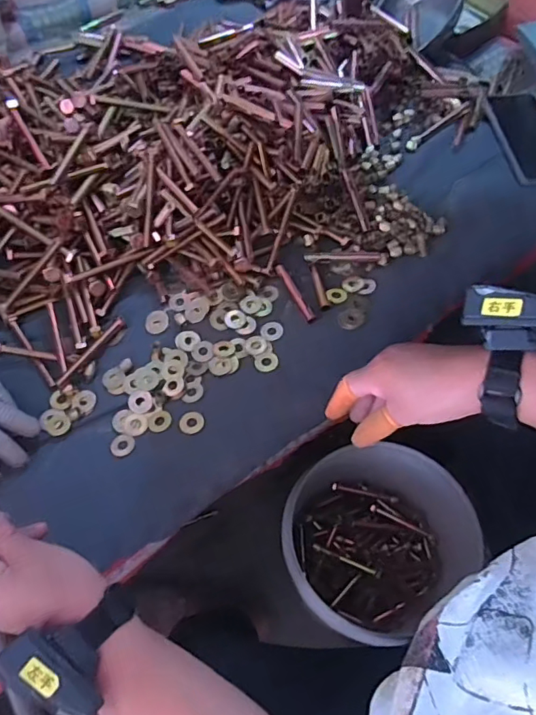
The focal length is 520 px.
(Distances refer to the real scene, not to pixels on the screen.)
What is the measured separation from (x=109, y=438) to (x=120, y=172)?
1.054 feet

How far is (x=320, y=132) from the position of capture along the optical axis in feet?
2.29

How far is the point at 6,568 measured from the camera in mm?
331

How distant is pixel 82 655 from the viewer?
31.8 centimetres

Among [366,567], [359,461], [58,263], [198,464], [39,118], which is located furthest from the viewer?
[359,461]

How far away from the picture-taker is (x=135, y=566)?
462 mm

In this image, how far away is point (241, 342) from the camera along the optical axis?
56.3cm

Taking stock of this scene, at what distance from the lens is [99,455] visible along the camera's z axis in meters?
0.50

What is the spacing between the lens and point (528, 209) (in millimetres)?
664

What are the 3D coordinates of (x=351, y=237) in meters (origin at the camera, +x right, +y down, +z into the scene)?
(0.097, -0.136, 0.627)

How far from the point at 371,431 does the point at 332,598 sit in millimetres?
431

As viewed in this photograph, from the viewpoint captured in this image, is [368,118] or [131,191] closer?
[131,191]

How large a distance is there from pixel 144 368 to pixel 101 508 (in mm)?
151

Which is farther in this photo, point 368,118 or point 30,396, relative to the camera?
point 368,118

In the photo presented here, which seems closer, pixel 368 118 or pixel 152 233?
pixel 152 233

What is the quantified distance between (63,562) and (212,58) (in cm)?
66.3

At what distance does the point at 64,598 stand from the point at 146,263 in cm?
37.2

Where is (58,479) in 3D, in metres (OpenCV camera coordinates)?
(-0.203, 0.120, 0.480)

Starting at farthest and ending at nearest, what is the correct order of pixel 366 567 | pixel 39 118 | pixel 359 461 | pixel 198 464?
pixel 359 461 → pixel 366 567 → pixel 39 118 → pixel 198 464

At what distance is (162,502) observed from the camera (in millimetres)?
482

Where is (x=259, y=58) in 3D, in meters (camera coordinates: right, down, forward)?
(-0.015, -0.414, 0.767)

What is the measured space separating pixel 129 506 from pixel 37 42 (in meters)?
0.80

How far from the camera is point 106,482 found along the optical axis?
48.7 cm
